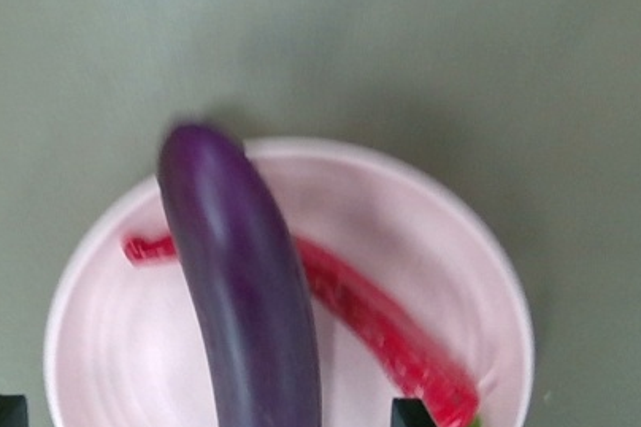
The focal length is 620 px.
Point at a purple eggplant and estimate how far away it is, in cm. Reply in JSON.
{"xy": [230, 230], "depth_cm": 20.4}
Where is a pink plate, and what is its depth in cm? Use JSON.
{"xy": [127, 381], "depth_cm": 27.3}
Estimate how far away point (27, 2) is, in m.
0.25
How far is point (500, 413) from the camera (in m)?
0.26
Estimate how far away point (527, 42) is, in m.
0.24
